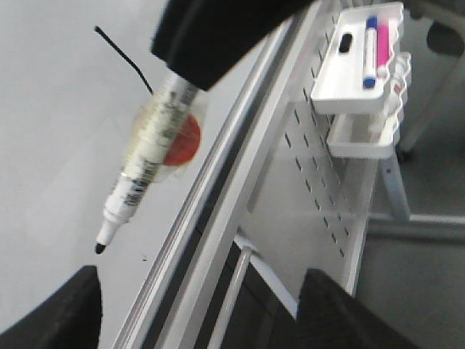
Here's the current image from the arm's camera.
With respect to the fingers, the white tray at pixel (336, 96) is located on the right.
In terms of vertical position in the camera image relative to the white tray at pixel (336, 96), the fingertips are further down.
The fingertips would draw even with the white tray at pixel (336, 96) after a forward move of 40.3 cm.
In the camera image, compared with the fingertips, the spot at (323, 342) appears lower.
